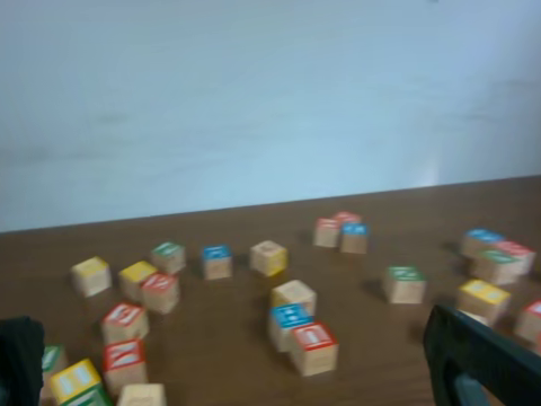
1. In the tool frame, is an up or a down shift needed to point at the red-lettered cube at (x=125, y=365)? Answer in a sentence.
In the gripper's own frame, the vertical direction toward the red-lettered cube at (x=125, y=365) is down.
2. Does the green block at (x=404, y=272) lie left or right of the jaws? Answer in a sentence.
Measured against the claw, the green block at (x=404, y=272) lies right.
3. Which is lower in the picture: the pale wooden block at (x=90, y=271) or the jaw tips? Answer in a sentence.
The jaw tips are lower in the picture.
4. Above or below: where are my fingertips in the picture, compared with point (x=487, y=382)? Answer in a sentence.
The fingertips appear above point (x=487, y=382) in the picture.
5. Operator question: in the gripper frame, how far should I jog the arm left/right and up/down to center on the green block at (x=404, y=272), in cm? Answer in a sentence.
In the gripper's own frame, pointing the fingers straight at the green block at (x=404, y=272) calls for a shift of 20.4 cm right and 17.7 cm down.
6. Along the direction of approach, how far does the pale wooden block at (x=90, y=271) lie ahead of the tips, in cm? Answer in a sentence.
Along where the gripper points, the separation between its tips and the pale wooden block at (x=90, y=271) is 28.3 cm.
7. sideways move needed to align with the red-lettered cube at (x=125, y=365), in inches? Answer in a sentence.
With respect to the gripper tips, the lateral displacement of the red-lettered cube at (x=125, y=365) is 3.1 in left.
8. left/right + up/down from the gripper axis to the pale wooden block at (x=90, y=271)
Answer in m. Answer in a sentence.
The sideways and vertical offset from the gripper's axis to the pale wooden block at (x=90, y=271) is 0.156 m left and 0.190 m down.
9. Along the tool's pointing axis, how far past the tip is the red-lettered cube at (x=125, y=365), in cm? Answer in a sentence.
The approach depth from the fingertips to the red-lettered cube at (x=125, y=365) is about 14.1 cm.
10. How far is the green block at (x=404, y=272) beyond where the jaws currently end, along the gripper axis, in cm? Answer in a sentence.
The green block at (x=404, y=272) lies ahead of the gripper tips, along the gripper axis, by 26.4 cm.
